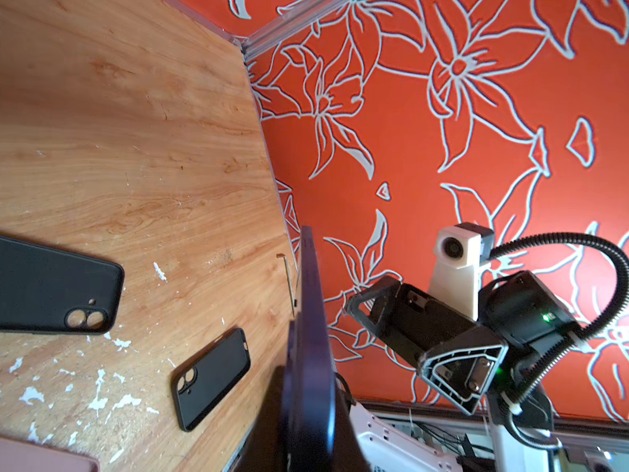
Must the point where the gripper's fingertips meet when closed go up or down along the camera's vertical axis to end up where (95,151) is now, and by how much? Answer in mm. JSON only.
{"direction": "up", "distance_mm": 143}

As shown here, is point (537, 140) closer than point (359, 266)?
Yes

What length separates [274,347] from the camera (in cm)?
56.8

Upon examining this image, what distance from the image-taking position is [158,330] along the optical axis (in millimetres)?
338

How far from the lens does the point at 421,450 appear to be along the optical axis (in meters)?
0.456

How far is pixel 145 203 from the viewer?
1.139 feet

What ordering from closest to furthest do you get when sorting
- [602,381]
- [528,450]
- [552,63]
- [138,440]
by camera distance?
[138,440] → [528,450] → [552,63] → [602,381]

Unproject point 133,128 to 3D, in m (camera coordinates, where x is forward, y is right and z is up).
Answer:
(0.346, -0.251, 0.140)

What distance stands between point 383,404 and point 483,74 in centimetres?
82.5

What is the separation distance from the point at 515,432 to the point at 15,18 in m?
0.672

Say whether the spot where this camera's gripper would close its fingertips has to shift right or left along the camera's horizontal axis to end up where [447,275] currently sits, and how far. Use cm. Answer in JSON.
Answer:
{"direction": "right", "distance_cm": 14.3}

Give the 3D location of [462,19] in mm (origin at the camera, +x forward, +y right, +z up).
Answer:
(545, 299, 412)

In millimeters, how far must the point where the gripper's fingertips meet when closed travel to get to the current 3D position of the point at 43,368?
289

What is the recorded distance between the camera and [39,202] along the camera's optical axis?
0.246 meters

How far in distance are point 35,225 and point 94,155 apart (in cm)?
9.9

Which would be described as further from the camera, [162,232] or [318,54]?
[318,54]

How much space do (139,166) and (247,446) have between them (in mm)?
387

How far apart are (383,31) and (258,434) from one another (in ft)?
2.403

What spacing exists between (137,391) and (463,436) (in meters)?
0.784

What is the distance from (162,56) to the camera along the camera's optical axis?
411 millimetres

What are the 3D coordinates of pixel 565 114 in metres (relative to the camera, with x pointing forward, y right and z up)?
(0.527, 0.474, 0.216)

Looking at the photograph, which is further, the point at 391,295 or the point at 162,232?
the point at 162,232

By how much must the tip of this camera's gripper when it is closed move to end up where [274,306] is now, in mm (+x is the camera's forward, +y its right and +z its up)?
(498, -82, -99)

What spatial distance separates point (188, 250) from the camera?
1.316 feet

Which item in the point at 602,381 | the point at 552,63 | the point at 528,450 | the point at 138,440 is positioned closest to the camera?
the point at 138,440

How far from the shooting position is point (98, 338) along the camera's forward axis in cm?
27.6

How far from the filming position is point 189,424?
0.357 meters
